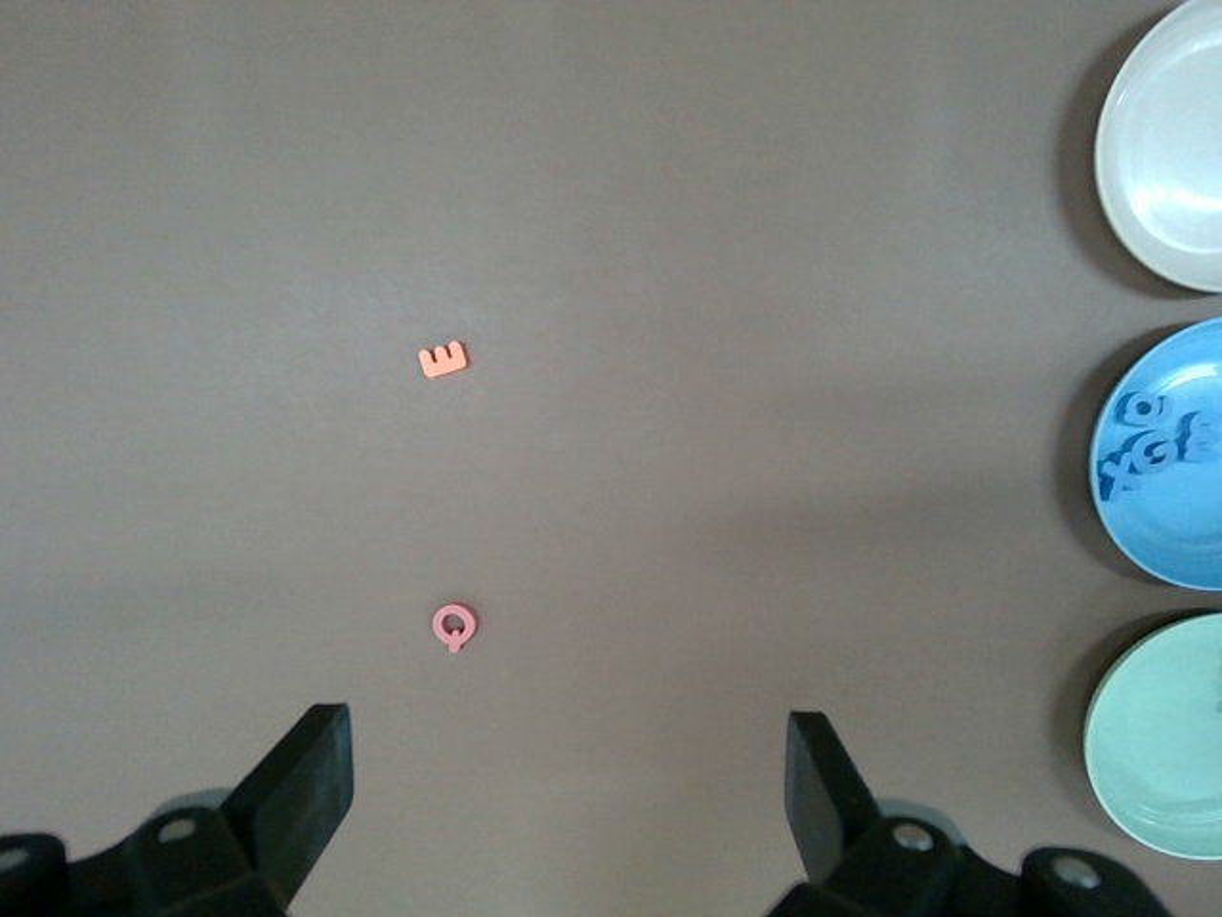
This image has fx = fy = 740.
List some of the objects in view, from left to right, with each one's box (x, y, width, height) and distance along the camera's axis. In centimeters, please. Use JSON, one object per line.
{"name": "mint green plate", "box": [1085, 613, 137, 247], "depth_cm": 56.8}
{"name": "blue plate", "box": [1090, 319, 132, 271], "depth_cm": 53.2}
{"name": "white plate", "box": [1096, 0, 126, 290], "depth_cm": 50.4}

